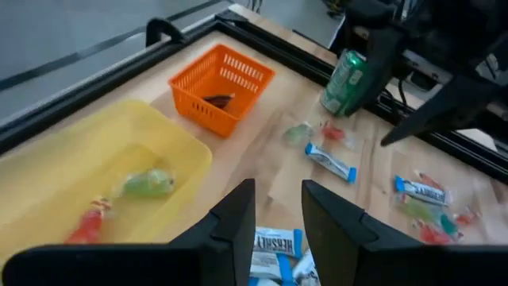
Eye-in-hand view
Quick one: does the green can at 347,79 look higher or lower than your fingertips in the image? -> higher
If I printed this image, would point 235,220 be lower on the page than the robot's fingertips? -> yes
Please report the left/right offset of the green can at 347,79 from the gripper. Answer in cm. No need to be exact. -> 15 cm to the right
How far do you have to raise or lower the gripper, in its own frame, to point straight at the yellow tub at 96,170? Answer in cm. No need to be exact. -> 7 cm down
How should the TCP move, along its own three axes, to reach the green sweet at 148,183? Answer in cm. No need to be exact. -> 13 cm to the left, 8 cm down, 16 cm forward
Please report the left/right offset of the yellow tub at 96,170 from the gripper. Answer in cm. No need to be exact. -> 19 cm to the left
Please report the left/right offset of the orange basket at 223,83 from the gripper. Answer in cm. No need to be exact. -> 7 cm to the left
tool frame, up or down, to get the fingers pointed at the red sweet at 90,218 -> down
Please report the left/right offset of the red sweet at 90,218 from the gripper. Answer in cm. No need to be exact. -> 17 cm to the left
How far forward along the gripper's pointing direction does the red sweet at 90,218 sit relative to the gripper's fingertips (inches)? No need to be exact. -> 4 in
